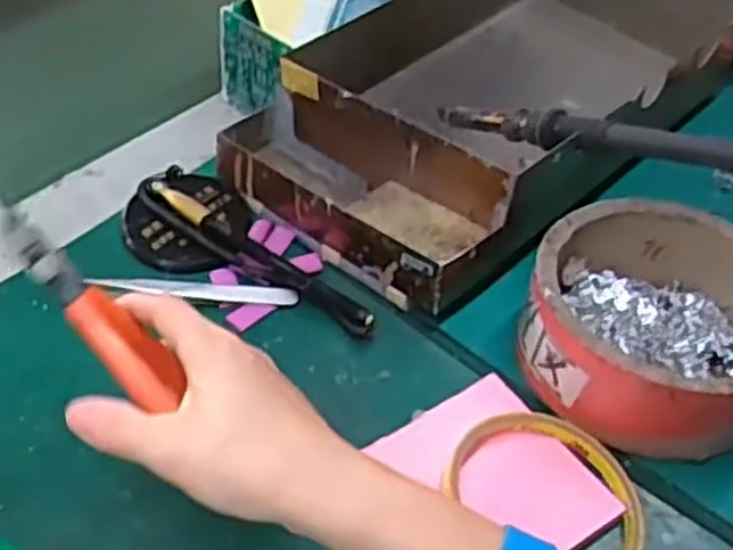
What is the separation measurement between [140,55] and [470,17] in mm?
233

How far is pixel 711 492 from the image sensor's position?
0.397 meters

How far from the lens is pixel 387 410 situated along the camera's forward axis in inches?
16.63

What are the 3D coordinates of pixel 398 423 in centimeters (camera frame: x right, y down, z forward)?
(1.5, 6.9, 41.8)

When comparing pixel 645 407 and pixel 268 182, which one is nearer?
pixel 645 407

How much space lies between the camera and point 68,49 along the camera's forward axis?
63.4cm

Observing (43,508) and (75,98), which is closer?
(43,508)

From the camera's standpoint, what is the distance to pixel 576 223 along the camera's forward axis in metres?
0.443

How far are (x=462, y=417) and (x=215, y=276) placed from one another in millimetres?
153

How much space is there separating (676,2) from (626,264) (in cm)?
24.9

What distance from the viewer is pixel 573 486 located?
39.3cm

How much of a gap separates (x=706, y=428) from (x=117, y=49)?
46.8cm

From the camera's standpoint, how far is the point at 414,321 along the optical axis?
0.453 metres

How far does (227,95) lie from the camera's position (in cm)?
57.0

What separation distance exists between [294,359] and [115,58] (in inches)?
12.01

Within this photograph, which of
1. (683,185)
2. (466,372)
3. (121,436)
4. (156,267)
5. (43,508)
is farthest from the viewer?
(683,185)

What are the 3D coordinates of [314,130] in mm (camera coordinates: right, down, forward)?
(-30, -82, 510)

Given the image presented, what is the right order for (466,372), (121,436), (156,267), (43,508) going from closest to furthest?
(121,436)
(43,508)
(466,372)
(156,267)

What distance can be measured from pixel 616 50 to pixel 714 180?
0.122 m

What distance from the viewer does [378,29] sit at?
54.3 cm

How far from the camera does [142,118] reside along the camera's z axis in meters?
0.574

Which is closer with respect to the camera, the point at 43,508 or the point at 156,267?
the point at 43,508

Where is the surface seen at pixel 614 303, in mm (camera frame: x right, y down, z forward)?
(125, 14, 457)
